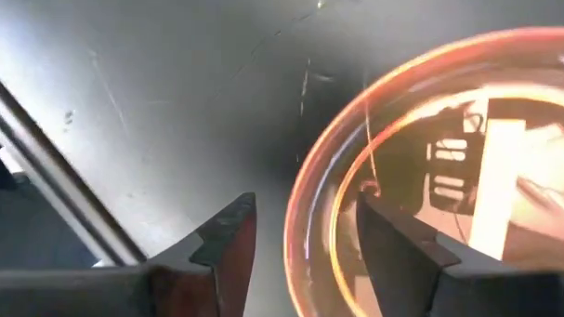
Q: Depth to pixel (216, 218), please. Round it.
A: Around 3 inches.
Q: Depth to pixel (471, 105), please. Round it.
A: Around 4 inches.
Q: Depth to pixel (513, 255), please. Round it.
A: Around 4 inches.
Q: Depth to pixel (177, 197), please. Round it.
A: Around 6 inches.
